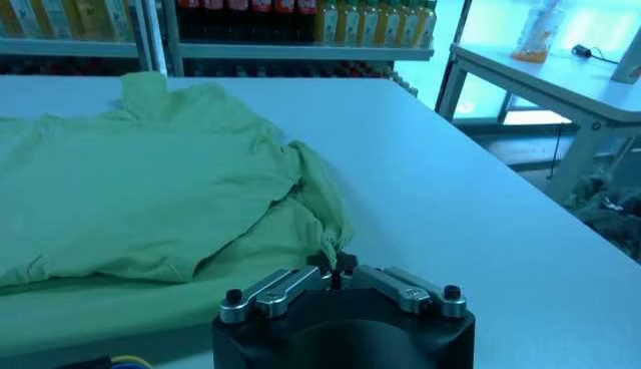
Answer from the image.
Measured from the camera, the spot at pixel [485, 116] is 226 centimetres away.
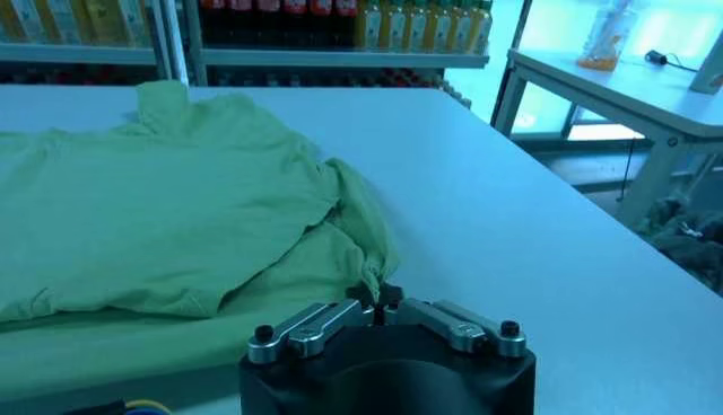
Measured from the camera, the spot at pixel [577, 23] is 179 centimetres away.
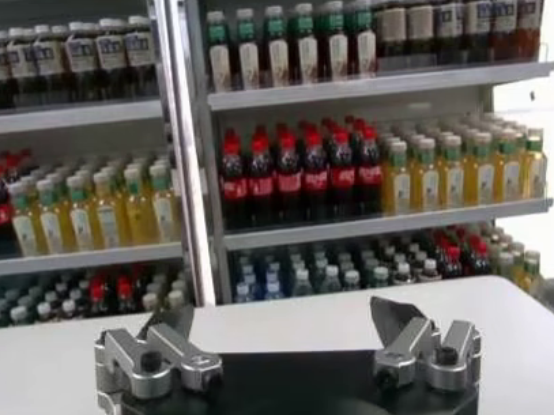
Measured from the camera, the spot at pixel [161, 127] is 143 centimetres away.
